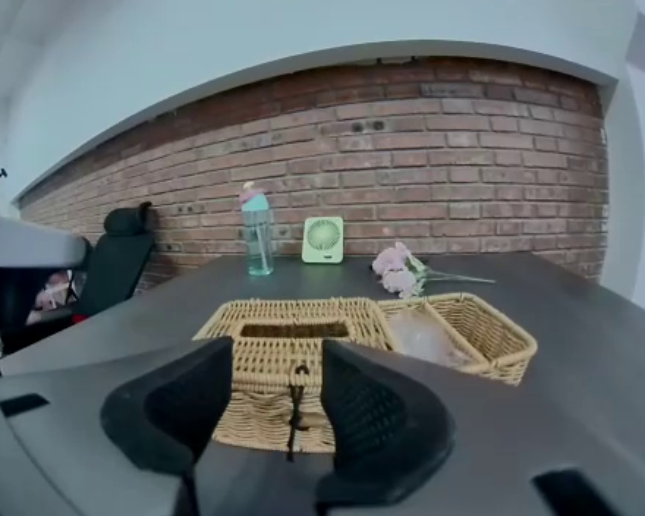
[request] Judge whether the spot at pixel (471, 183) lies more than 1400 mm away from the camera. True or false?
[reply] false
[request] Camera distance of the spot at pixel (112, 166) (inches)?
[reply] 33.9 in
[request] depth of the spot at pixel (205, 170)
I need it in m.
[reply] 0.798 m
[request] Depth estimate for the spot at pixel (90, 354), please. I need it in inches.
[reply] 9.3 in
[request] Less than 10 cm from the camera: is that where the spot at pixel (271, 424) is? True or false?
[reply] false
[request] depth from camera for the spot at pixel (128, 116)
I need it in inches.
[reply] 24.8 in
